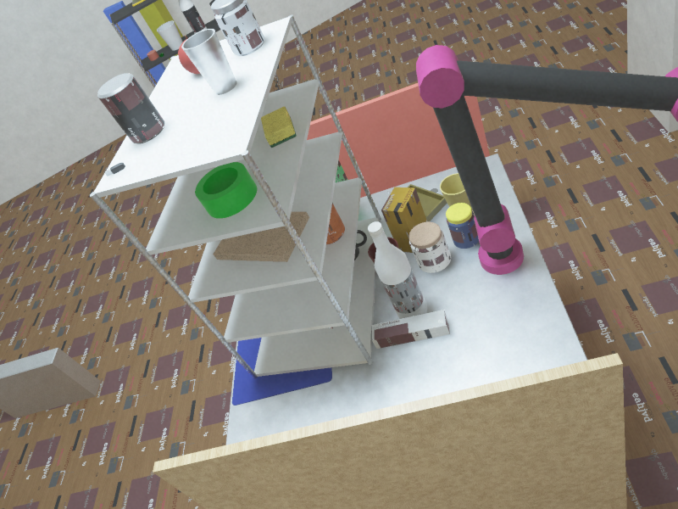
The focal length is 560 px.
Input: How much distance lies between the box at (263, 243) and the jar at (238, 25), point to point in meters?
Output: 0.44 m
Input: Can you tell if the cup at (210, 60) is closer to the camera than the spot at pixel (186, 75)? Answer yes or no.
Output: yes
Input: Is the spot at pixel (328, 343) more remote from the camera than the jar at (238, 25)? Answer yes or no.
Output: yes
Input: please estimate depth for the box at (263, 243)
In meters, please.
Output: 1.21 m
Input: What's the depth to the spot at pixel (302, 226) in meters?
Output: 1.22 m
Input: Has the spot at pixel (446, 51) got more than 0.7 m of space between it and the camera? Answer yes or no.
Output: yes
